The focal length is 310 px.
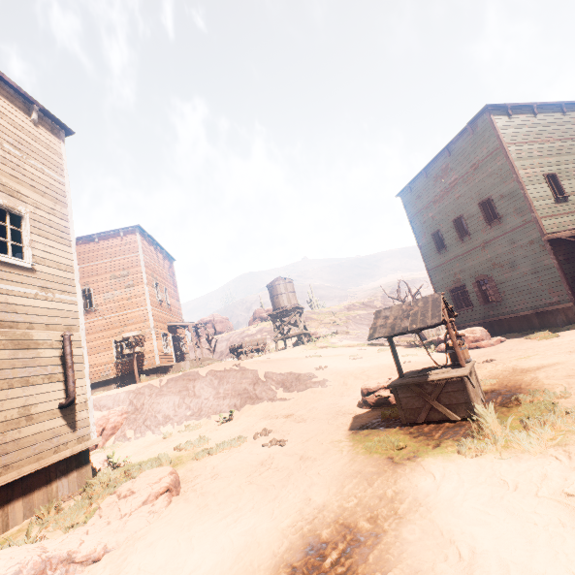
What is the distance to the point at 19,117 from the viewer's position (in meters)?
9.05

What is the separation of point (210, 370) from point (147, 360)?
298 inches

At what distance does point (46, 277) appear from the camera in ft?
27.9

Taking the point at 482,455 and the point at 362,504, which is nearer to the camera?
the point at 362,504

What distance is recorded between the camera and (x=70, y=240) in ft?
32.0

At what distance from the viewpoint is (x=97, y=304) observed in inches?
850

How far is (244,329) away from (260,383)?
33124 millimetres

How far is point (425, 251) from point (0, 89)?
21.9 m

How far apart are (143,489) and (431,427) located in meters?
5.36

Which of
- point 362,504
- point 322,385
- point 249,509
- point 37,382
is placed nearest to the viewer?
point 362,504

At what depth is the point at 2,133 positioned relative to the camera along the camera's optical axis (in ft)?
27.4

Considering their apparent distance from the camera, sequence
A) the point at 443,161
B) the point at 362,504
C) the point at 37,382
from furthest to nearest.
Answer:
the point at 443,161
the point at 37,382
the point at 362,504

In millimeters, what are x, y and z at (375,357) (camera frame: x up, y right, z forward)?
(-3816, 4833, 16921)

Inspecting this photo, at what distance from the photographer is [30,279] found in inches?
316

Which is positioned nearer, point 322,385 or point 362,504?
point 362,504

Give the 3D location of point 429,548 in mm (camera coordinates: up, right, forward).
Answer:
(-2312, 1257, 2763)

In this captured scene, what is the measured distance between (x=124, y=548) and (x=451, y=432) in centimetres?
518

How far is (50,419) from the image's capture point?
7.58 meters

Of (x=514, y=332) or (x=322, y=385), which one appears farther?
(x=514, y=332)

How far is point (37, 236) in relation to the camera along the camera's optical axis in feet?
28.2

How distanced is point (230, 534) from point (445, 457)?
3042 mm

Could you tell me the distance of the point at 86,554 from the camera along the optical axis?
13.4 ft

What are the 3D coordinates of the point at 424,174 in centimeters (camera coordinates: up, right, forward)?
(737, 891, 1996)
